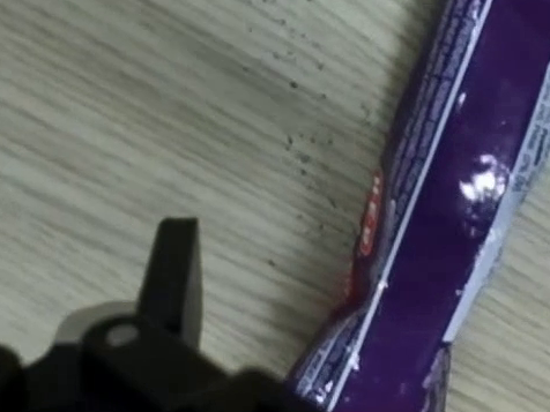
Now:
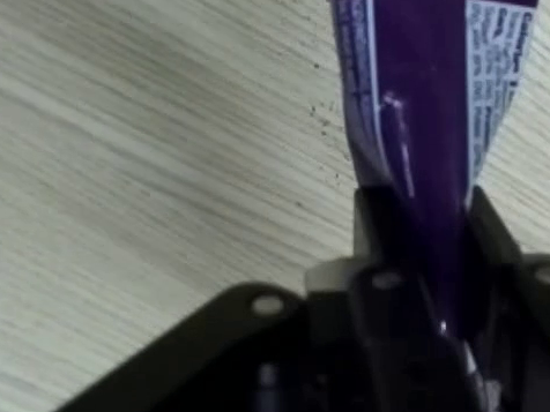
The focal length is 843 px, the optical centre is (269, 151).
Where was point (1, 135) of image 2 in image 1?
out of view
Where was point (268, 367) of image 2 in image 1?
on the gripper
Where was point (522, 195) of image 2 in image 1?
out of view
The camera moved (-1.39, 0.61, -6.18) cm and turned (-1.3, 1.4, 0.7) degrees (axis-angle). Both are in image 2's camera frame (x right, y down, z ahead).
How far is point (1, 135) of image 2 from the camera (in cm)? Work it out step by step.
Match in image 1: out of view, so can't triangulate
Depth: about 25.4 cm
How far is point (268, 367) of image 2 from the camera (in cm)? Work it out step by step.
Match in image 1: it moves with the camera, so can't triangulate
Depth: about 11.7 cm
